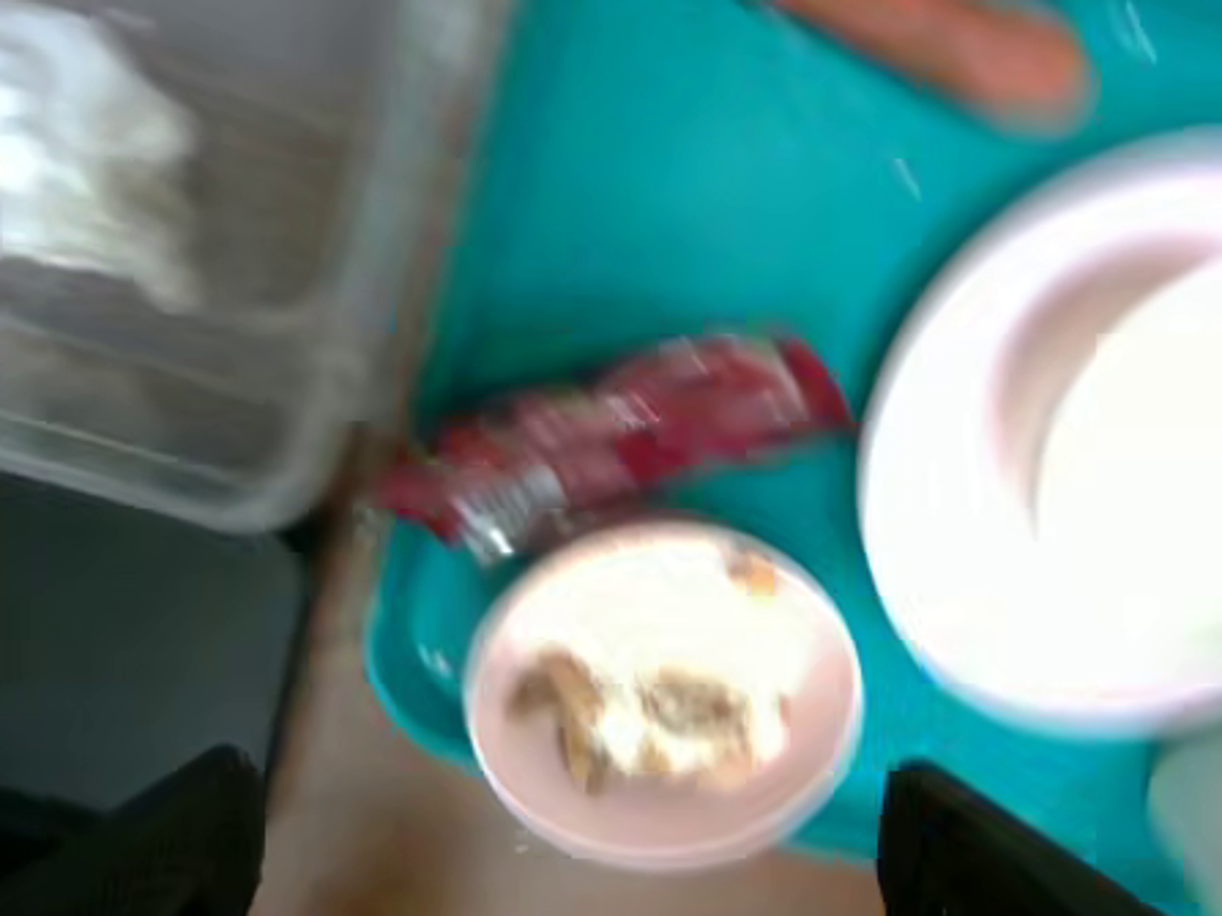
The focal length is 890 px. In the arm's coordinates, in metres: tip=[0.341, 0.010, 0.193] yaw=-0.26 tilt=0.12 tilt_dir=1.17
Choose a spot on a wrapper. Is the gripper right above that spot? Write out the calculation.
Wrapper: pixel (613, 452)
Spot straight below the gripper: (562, 403)
Error right in the image ≈ 0.016 m
Error up in the image ≈ -0.016 m
Image right, in the arm's axes = (cos(yaw), sin(yaw)) = (cos(-0.26), sin(-0.26)) = (0.966, -0.257)
Image up, in the arm's axes = (-sin(yaw), cos(yaw)) = (0.257, 0.966)
Move = error right × image right + error up × image up = 0.016 × (0.966, -0.257) + (-0.016) × (0.257, 0.966) = (0.011, -0.020) m
Goal = tip + move = (0.341, 0.010) + (0.011, -0.020) = (0.352, -0.010) m
Distance to move = √(0.011² + (-0.020)²) = 0.023 m
Lined up (within 0.02 m)? 0.023 ≥ 0.02, so no
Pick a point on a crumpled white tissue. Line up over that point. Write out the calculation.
Crumpled white tissue: pixel (42, 135)
Spot straight below the gripper: (562, 403)
Error right in the image ≈ -0.129 m
Error up in the image ≈ 0.070 m
Image right, in the arm's axes = (cos(yaw), sin(yaw)) = (cos(-0.26), sin(-0.26)) = (0.966, -0.257)
Image up, in the arm's axes = (-sin(yaw), cos(yaw)) = (0.257, 0.966)
Move = error right × image right + error up × image up = -0.129 × (0.966, -0.257) + 0.070 × (0.257, 0.966) = (-0.107, 0.101) m
Goal = tip + move = (0.341, 0.010) + (-0.107, 0.101) = (0.234, 0.111) m
Distance to move = √((-0.107)² + 0.101²) = 0.147 m
Lined up already (within 0.02 m)? 0.147 ≥ 0.02, so no
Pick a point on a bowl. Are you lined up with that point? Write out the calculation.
Bowl: pixel (660, 698)
Spot straight below the gripper: (562, 403)
Error right in the image ≈ 0.033 m
Error up in the image ≈ -0.103 m
Image right, in the arm's axes = (cos(yaw), sin(yaw)) = (cos(-0.26), sin(-0.26)) = (0.966, -0.257)
Image up, in the arm's axes = (-sin(yaw), cos(yaw)) = (0.257, 0.966)
Move = error right × image right + error up × image up = 0.033 × (0.966, -0.257) + (-0.103) × (0.257, 0.966) = (0.005, -0.108) m
Goal = tip + move = (0.341, 0.010) + (0.005, -0.108) = (0.346, -0.098) m
Distance to move = √(0.005² + (-0.108)²) = 0.108 m
Lined up (within 0.02 m)? 0.108 ≥ 0.02, so no
